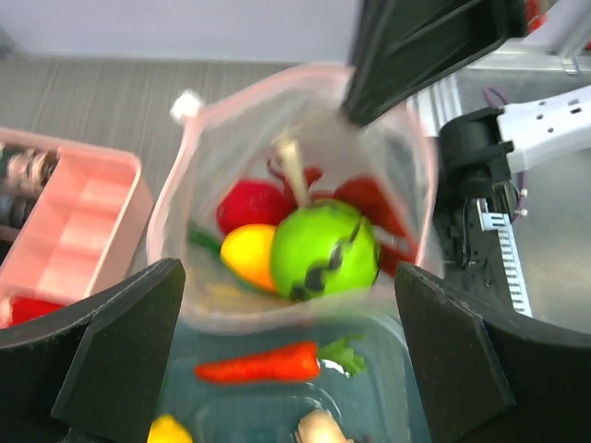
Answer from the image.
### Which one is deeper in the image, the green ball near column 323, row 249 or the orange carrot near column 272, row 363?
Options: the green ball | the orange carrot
the orange carrot

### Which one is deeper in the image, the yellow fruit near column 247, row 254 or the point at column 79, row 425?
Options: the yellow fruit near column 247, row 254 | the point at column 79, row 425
the yellow fruit near column 247, row 254

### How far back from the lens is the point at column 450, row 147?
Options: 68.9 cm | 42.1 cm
42.1 cm

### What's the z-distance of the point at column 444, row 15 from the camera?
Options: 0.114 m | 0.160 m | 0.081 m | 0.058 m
0.160 m

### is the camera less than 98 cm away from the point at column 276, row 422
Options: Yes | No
Yes

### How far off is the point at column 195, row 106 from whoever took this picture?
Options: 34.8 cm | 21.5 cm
21.5 cm

